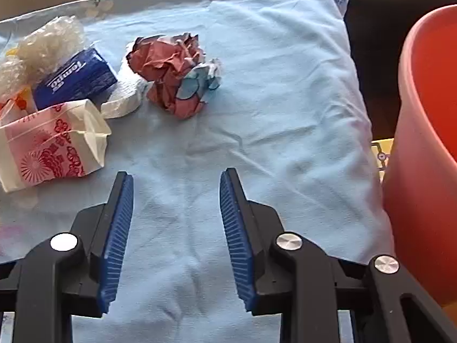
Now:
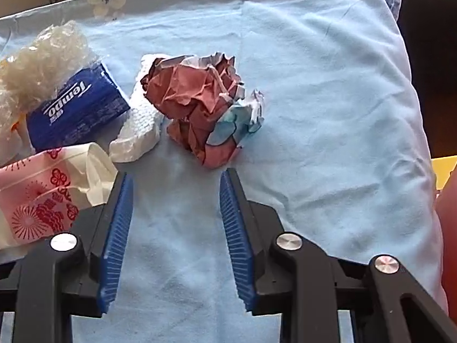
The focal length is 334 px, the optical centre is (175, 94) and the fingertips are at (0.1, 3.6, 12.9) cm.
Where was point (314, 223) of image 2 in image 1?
[263, 154]
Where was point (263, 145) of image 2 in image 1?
[222, 103]
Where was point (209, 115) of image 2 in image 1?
[177, 73]
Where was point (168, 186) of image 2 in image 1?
[147, 135]
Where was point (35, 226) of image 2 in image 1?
[39, 170]
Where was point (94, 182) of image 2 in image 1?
[90, 129]
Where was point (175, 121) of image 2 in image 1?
[152, 84]
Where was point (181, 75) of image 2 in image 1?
[156, 48]
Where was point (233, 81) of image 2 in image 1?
[197, 51]
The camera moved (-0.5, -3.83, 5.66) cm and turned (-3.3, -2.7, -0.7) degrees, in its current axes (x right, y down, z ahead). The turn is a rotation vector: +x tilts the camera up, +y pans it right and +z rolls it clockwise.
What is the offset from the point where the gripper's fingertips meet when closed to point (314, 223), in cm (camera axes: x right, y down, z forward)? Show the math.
Same point in image 1: (263, 154)
Lens distortion: too large to triangulate
Depth ≈ 15.1 cm
Right of the camera ≈ 7.2 cm
Down from the camera ≈ 6.7 cm
Offset = (right, down, depth) − fingertips = (7.2, 6.7, 15.1) − (0.1, 3.6, 12.9) = (7.1, 3.1, 2.2) cm
Between the fingers? no
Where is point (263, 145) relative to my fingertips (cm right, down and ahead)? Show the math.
Same point in image 1: (222, 103)
Lens distortion: small
Corrected for the turn = (222, 103) rotated by (3.3, 2.7, 0.7) degrees = (238, 84)
Parallax in y = 84 − 145 = -61 px
Pixels from centre = 84 − 94 = -10 px
Depth = (focal length × move down − pixels from centre × move ahead) ÷ parallax = (334 × (-3.83) − (-10) × 5.66) ÷ (-61) = (-1279.22 − (-56.6)) ÷ (-61) = -1222.62 ÷ (-61) = 20.0 cm
Right of the camera ≈ 5.4 cm
Down from the camera ≈ 3.2 cm
Offset = (right, down, depth) − fingertips = (5.4, 3.2, 20.0) − (0.1, 3.6, 12.9) = (5.3, -0.4, 7.1) cm
Between the fingers? no
